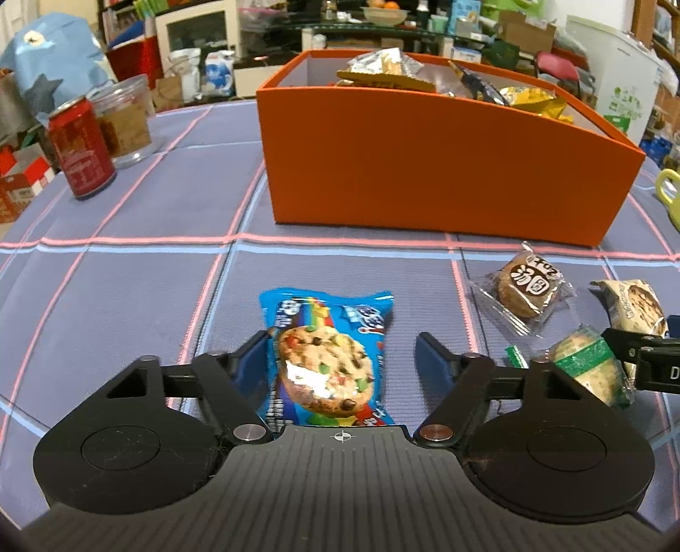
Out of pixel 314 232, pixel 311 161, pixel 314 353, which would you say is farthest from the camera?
pixel 314 232

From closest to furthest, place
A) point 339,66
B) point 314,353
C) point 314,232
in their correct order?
point 314,353
point 314,232
point 339,66

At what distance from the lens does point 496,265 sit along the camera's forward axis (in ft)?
0.681

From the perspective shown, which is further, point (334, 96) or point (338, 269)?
point (338, 269)

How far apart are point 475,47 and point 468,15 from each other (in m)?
0.183

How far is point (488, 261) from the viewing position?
0.689ft

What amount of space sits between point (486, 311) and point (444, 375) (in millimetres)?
88

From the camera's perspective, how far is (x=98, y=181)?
27.2 cm

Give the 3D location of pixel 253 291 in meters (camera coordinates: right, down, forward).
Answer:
(-0.058, 0.016, 0.190)

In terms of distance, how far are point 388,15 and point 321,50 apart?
1310 millimetres

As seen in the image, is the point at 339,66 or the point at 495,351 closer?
the point at 495,351

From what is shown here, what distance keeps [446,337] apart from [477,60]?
1.565m

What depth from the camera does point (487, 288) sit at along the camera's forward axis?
0.633 ft

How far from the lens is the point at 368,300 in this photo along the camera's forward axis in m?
0.159

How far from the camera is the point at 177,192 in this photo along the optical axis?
267 millimetres

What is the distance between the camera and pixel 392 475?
48mm

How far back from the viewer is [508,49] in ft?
3.547

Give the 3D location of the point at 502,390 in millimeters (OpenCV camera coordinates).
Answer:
(48, 38, 84)

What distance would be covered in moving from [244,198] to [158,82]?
1613mm

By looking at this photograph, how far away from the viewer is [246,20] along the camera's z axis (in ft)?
3.829

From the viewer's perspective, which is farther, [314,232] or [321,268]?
[314,232]

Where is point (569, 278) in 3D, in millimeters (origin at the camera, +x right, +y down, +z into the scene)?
(170, 10, 200)

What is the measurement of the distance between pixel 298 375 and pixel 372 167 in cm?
13.2
